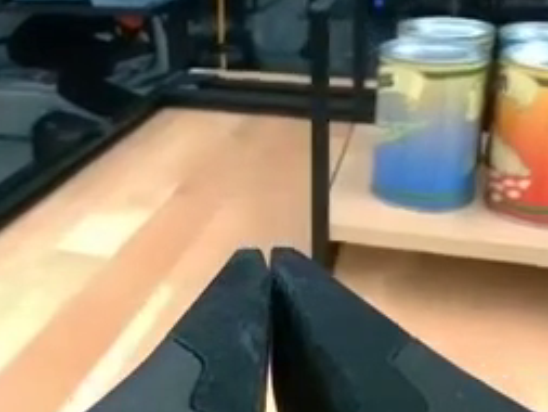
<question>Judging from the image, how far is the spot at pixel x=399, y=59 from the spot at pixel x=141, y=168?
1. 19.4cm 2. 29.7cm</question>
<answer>2. 29.7cm</answer>
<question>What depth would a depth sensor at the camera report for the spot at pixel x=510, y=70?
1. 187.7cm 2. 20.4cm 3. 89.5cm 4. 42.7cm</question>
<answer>4. 42.7cm</answer>
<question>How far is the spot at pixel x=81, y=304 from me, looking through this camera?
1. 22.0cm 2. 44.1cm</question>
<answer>2. 44.1cm</answer>
